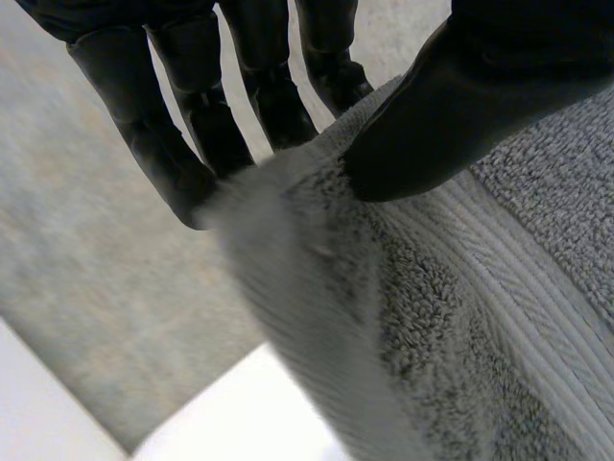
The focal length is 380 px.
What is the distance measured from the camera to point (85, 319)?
0.56 m

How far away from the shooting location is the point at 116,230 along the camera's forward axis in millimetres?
569

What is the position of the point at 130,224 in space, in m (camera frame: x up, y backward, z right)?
(0.014, -0.574, -0.271)

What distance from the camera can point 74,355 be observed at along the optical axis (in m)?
0.56

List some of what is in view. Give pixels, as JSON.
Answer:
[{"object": "towel", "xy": [431, 317]}]

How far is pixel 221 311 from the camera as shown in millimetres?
614

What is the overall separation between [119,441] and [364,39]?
0.78 meters

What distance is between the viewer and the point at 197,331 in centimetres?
60.5

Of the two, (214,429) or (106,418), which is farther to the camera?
(106,418)

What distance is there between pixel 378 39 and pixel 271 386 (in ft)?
1.99

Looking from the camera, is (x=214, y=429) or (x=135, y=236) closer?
(x=214, y=429)

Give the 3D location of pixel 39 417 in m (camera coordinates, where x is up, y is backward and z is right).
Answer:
(-0.228, -0.463, -0.333)

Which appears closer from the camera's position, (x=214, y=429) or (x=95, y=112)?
(x=214, y=429)

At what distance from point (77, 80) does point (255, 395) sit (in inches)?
20.32

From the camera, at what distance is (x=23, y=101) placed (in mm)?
531

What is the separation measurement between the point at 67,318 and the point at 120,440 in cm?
20.6

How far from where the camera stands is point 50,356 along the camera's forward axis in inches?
21.65

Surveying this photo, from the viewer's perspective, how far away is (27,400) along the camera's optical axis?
18.35 inches
